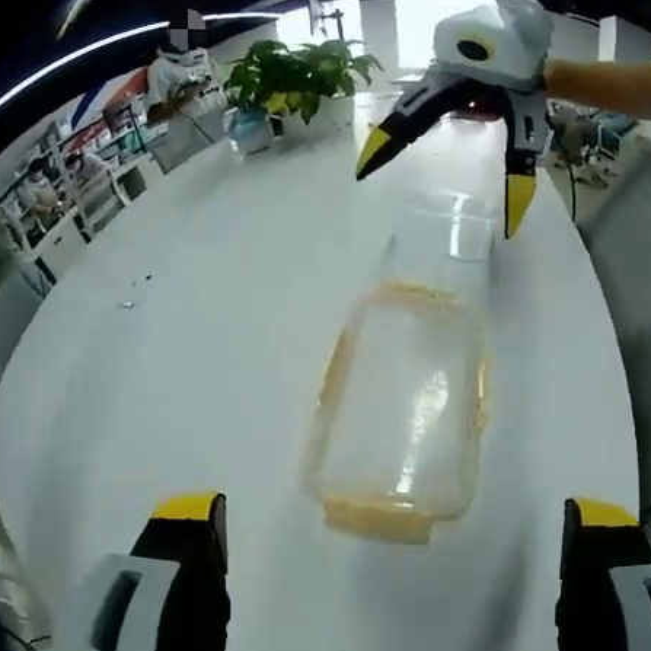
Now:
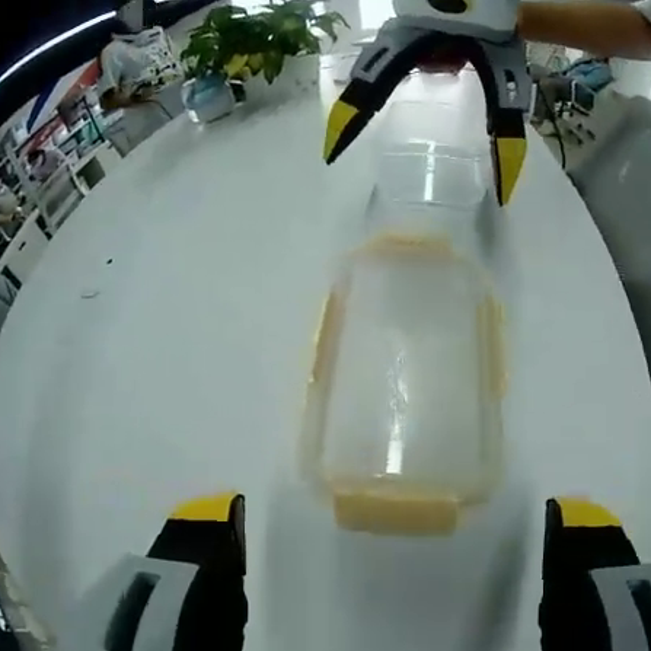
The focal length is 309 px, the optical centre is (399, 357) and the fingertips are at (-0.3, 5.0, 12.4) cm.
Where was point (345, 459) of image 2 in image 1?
[340, 476]
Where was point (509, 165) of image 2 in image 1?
[517, 206]
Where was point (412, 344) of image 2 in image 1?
[411, 381]
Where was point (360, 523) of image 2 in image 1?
[347, 533]
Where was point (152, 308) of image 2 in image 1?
[182, 321]
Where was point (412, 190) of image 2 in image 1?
[427, 242]
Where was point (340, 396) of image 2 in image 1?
[342, 421]
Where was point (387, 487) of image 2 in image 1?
[371, 502]
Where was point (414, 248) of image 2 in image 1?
[422, 296]
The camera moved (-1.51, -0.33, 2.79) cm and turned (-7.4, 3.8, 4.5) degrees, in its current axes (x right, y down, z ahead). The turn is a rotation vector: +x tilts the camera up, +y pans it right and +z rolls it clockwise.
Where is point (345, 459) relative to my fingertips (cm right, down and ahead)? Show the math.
In image 1: (340, 476)
Lens distortion: too large to triangulate
Depth: about 16.3 cm
Right of the camera: about -3.0 cm
Down from the camera: about 5.7 cm
From the fingertips = (right, down, depth) - fingertips = (-3.0, 5.7, 16.3) - (-0.3, 5.0, 12.4) = (-2.7, 0.7, 3.9) cm
Between the fingers? no
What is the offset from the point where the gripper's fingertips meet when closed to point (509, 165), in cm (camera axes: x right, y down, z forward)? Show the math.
In image 1: (517, 206)
Lens distortion: too large to triangulate
Depth: about 15.6 cm
Right of the camera: about 6.8 cm
Down from the camera: about -12.0 cm
From the fingertips = (right, down, depth) - fingertips = (6.8, -12.0, 15.6) - (-0.3, 5.0, 12.4) = (7.1, -17.0, 3.2) cm
Between the fingers? no
